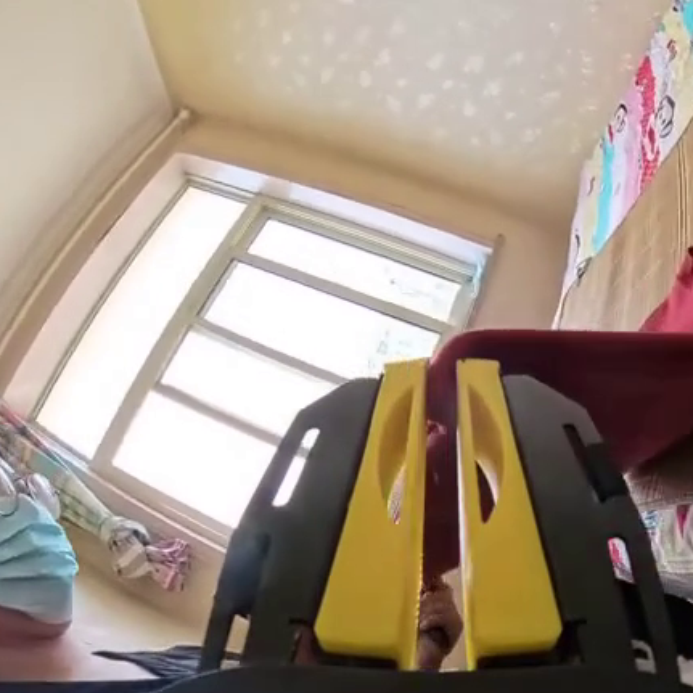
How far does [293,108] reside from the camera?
273.6 centimetres

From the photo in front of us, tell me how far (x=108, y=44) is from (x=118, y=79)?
0.28m

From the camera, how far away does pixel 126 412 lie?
263.0cm

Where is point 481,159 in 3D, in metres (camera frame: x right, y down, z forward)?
(0.749, -1.091, 2.401)

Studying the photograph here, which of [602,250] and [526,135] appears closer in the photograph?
[602,250]

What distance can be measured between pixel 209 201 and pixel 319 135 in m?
1.03

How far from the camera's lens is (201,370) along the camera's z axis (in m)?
2.71

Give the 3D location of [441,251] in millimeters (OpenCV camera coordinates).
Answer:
(585, -602, 2751)

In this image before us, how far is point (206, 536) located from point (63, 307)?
1825mm

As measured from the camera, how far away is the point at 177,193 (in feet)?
11.22

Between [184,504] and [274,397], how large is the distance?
772 mm

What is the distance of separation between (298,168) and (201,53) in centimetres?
105.2

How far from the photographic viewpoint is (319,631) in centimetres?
6.0

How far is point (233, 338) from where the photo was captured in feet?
9.02

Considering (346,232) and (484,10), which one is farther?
(346,232)

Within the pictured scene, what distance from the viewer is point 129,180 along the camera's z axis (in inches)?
119.74

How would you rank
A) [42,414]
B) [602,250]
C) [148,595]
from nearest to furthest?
[602,250], [148,595], [42,414]

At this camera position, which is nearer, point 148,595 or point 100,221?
point 148,595

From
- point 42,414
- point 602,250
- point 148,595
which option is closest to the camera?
point 602,250

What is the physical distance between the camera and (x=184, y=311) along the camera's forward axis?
113.78 inches

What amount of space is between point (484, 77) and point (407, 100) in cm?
49.1

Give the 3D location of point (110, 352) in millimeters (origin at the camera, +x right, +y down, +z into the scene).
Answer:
(-1618, 28, 2892)

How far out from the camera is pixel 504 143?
2224 mm
